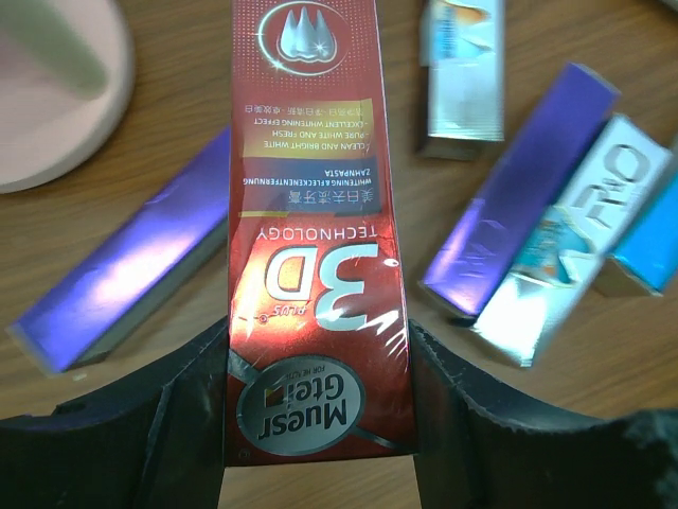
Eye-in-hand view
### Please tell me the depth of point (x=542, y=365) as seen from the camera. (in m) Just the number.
0.303

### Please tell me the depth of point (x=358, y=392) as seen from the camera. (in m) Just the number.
0.116

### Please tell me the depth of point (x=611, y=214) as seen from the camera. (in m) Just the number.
0.277

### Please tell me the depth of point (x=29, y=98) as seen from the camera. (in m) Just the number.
0.264

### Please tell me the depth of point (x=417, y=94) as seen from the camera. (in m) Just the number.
0.316

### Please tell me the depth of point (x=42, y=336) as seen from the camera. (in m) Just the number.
0.233

